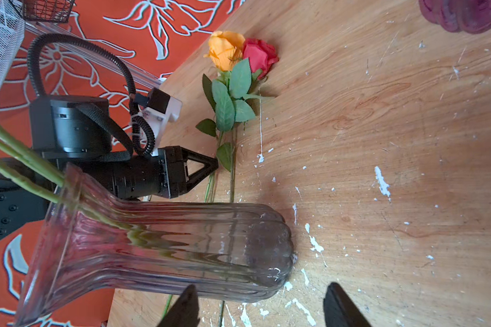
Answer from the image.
how far left right up down to get on the small red rose
Report lengths in metres. Left: 0.003 m / up: 0.065 m.
In this picture, the vase at 110,242 is left of the gripper or right? Left.
Forward gap along the gripper's pointing direction between gripper tips and the small red rose (metres)? 0.322 m.
